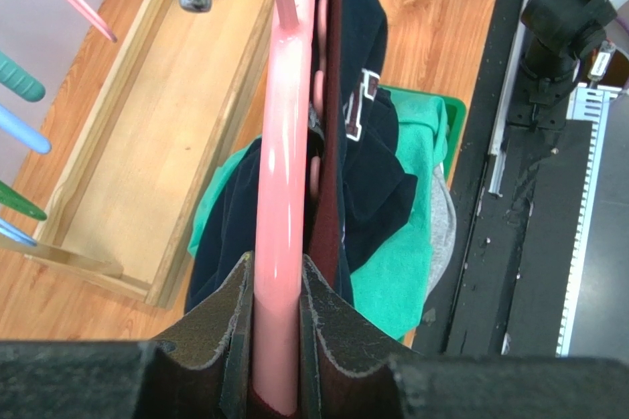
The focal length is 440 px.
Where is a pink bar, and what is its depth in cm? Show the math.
Location: (276, 241)
Opposite edges: (259, 188), (304, 190)
Apparent size = √((304 - 259)² + (190 - 188)²) = 45 px
Real size ≈ 1.1 cm
Distance from the camera = focal length × real size / apparent size = 440 × 1.1 / 45 = 10.8 cm
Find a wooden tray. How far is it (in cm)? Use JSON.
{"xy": [167, 117], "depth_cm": 72.1}
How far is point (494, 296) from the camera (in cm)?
53.4
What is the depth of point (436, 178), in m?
0.462
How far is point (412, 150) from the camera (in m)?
0.470
